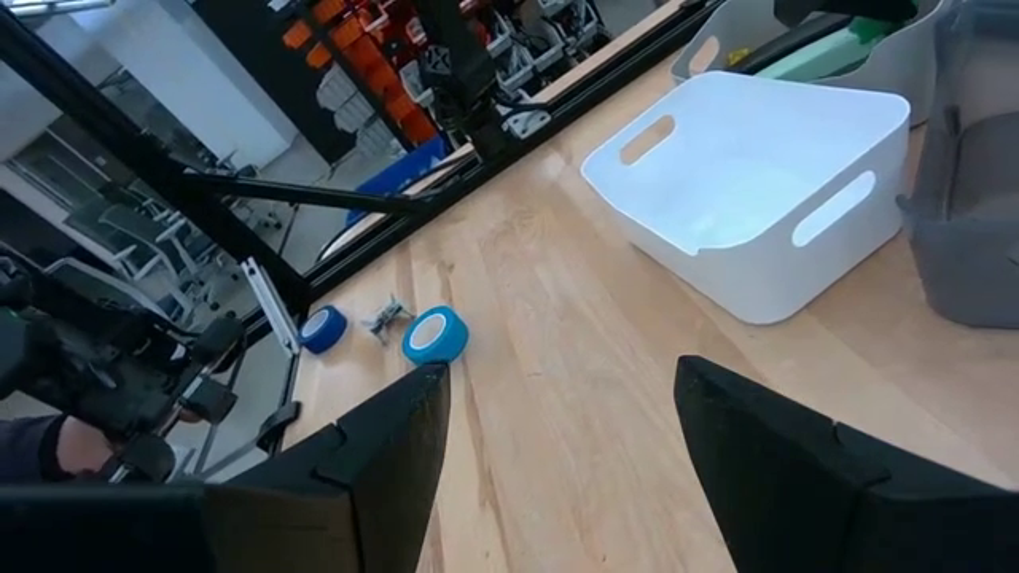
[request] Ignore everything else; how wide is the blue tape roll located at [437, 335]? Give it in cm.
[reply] 5.9
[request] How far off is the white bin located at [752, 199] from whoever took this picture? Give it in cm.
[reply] 40.6
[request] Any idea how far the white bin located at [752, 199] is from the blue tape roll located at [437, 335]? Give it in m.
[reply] 0.291
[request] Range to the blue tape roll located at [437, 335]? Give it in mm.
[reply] 477
